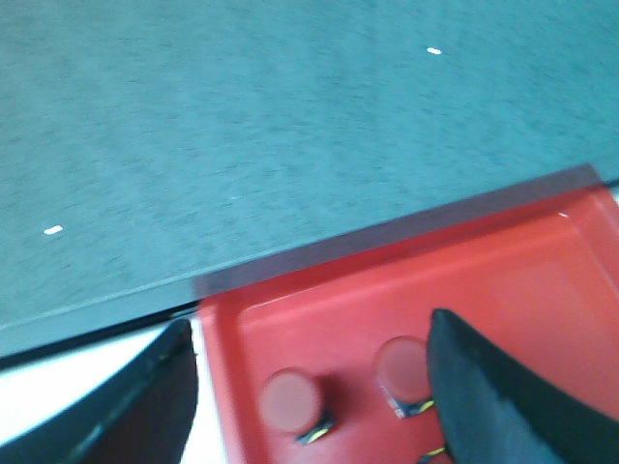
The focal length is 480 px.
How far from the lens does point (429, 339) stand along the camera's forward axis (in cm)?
11.4

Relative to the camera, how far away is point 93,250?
31.5 centimetres

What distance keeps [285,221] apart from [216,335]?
0.108 metres

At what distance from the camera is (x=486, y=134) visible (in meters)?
0.324

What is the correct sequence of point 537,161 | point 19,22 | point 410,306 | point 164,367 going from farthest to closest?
point 19,22, point 410,306, point 537,161, point 164,367

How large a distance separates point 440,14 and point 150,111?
0.238 metres

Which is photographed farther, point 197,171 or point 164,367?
point 197,171

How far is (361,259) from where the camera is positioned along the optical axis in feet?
1.195

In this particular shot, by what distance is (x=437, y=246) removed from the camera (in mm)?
378

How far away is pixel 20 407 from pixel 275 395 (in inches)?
8.91

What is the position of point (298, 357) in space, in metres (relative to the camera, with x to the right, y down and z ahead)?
(-0.006, 0.103, 0.361)

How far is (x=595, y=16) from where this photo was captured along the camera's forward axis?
1.193 feet

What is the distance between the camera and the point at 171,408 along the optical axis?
0.096m

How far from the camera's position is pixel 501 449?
7.9cm

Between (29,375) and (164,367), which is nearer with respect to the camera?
(164,367)

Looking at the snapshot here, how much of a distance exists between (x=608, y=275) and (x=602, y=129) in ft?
0.369

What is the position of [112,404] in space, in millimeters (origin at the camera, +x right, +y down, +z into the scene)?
(-32, 30, 78)

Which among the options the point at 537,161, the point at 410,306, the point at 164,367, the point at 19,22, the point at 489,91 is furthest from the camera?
the point at 19,22

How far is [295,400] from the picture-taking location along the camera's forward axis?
0.276 m

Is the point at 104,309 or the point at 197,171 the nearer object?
the point at 104,309

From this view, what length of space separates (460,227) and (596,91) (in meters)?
0.130

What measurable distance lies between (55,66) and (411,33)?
29.0 centimetres

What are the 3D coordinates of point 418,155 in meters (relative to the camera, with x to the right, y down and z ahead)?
(0.075, -0.044, 0.321)
